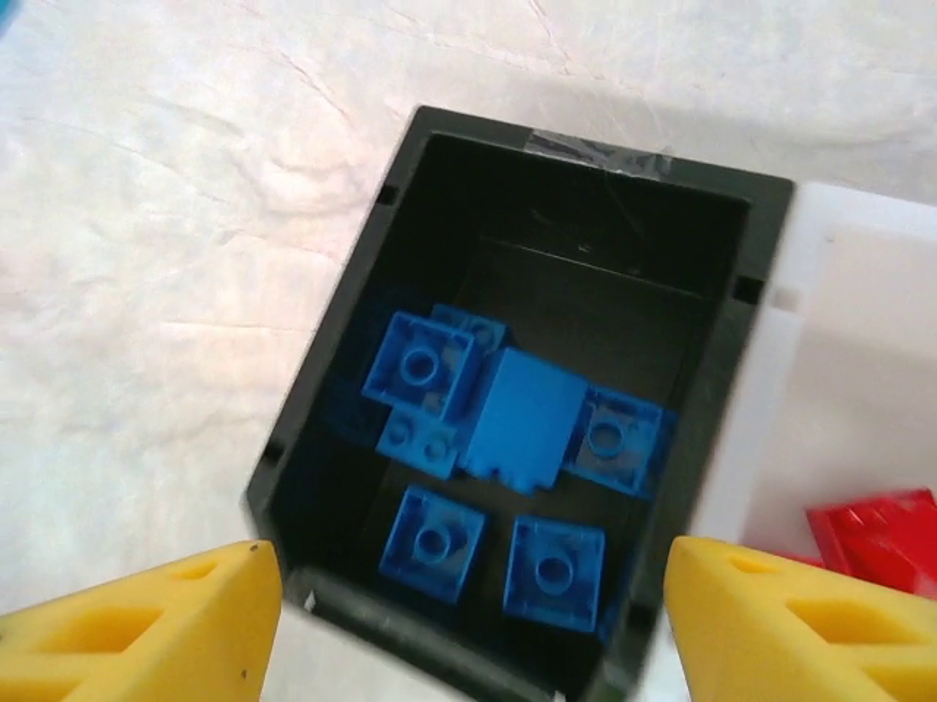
Suppose a hand presses on the camera-view right side of the red lego at [879, 534] and shoves it sideways; will the red lego at [879, 534] go away from the gripper or toward the gripper? Return JSON.

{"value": "toward the gripper"}

Of right or left, which half of the picture contains the red lego at [879, 534]? Return JSON.

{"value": "right"}

If you cropped rows off the top of the photo one at a time, which of the red lego at [879, 534] or the blue legos at [524, 421] would disappear first? Return JSON.

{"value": "the blue legos"}

From the point of view of a person staring straight into this camera, is the white bin at [867, 340] toward their left or right? Return JSON.

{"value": "left"}

